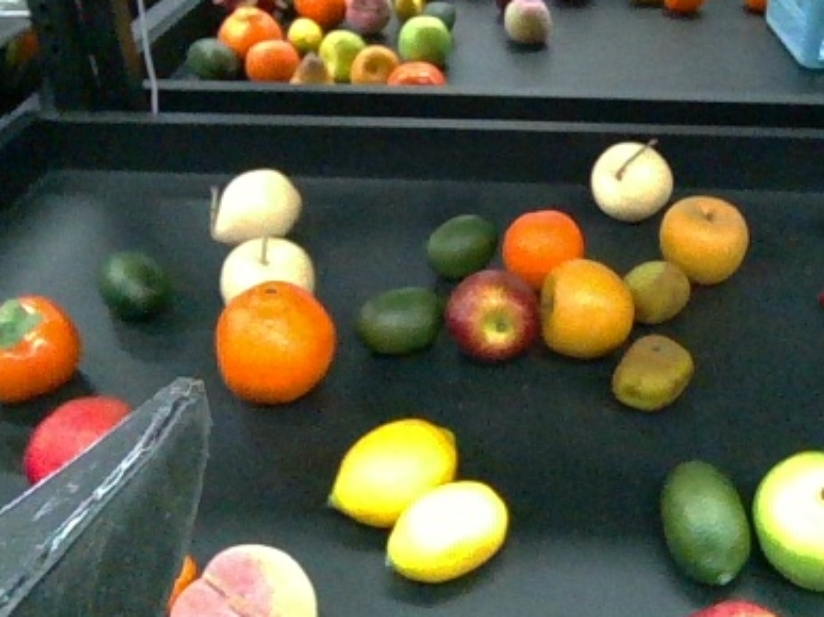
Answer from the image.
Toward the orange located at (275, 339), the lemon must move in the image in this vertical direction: up.
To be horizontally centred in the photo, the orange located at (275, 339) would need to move right.
